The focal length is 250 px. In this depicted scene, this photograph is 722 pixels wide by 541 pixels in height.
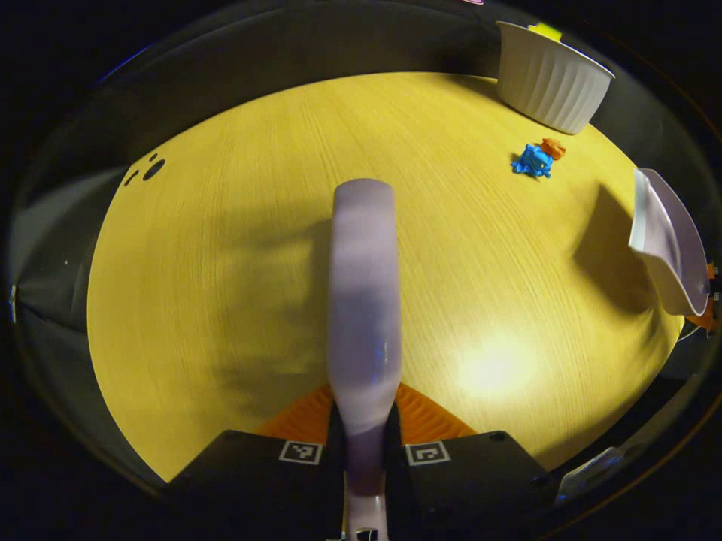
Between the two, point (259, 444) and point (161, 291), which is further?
point (161, 291)

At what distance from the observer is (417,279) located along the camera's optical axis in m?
0.203

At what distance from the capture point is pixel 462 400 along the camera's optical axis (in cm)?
16.7

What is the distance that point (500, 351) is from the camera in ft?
0.584

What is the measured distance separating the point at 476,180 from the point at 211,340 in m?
0.342

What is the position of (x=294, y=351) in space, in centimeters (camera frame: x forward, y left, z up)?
(18.4, 5.5, -7.6)

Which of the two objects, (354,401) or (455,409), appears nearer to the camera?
(354,401)

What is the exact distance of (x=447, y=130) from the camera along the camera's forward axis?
0.273 meters

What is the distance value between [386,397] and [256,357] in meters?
0.137

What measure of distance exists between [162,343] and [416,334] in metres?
0.268

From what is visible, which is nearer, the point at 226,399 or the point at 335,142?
the point at 226,399

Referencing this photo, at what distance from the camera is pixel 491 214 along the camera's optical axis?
0.729 ft

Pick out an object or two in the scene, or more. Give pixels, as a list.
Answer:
- blue paper scrap [532, 161]
- yellow round table [219, 263]
- pale lilac broom [364, 300]
- dustpan [670, 248]
- white ribbed bin [550, 79]

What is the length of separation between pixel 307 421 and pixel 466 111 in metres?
0.480

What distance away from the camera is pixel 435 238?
0.215 metres

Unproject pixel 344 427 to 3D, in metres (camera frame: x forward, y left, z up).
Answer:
(0.093, 0.008, -0.087)

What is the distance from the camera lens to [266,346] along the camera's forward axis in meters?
0.186

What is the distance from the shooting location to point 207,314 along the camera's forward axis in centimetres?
19.7
